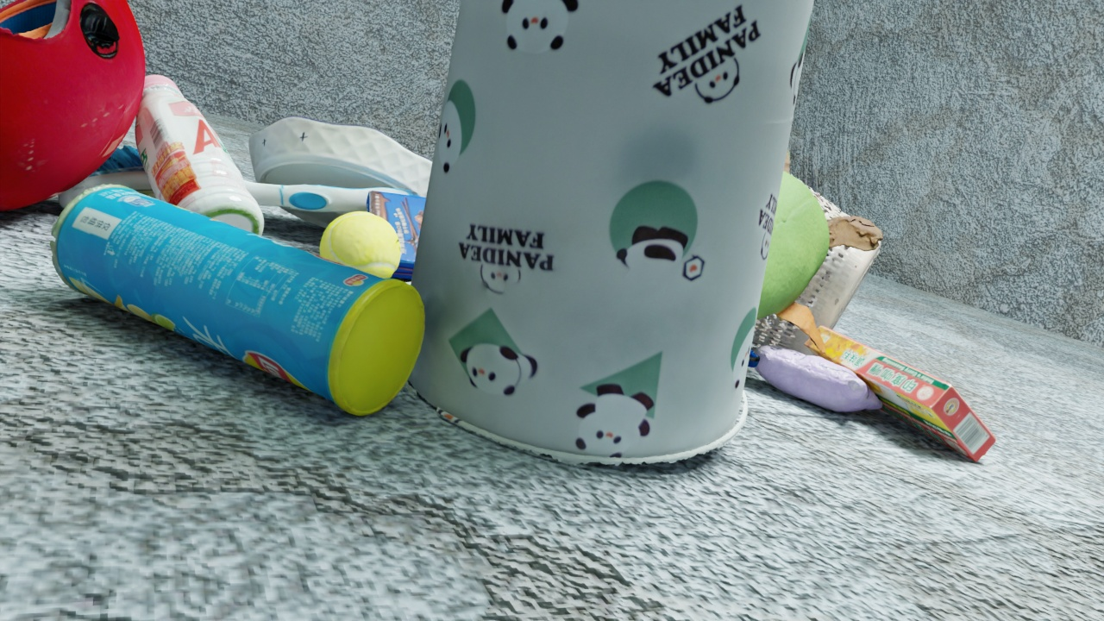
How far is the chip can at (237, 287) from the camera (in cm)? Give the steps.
Edges: (62, 209), (414, 367)
Actual span parallel to the image plane: about 21.2 cm
Span in pixels = sqrt((414 - 62)^2 + (367 - 209)^2) = 386 px
Focal length: about 790 px
Depth = focal length * actual span / span in pixels = 790 * 21.2 / 386 = 43.4 cm
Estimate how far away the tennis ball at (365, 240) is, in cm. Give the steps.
Edges: (324, 229), (401, 255)
Actual span parallel to the image plane: about 6.7 cm
Span in pixels = sqrt((401 - 324)^2 + (255 - 229)^2) = 81 px
Depth = focal length * actual span / span in pixels = 790 * 6.7 / 81 = 65.3 cm
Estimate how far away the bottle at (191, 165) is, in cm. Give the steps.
Edges: (149, 75), (250, 232)
Actual span parallel to the image plane: about 15.4 cm
Span in pixels = sqrt((250 - 149)^2 + (232 - 75)^2) = 187 px
Depth = focal length * actual span / span in pixels = 790 * 15.4 / 187 = 65.1 cm
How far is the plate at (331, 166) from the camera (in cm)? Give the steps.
Edges: (250, 158), (428, 186)
Actual span parallel to the image plane: about 19.1 cm
Span in pixels = sqrt((428 - 250)^2 + (186 - 158)^2) = 180 px
Depth = focal length * actual span / span in pixels = 790 * 19.1 / 180 = 83.8 cm
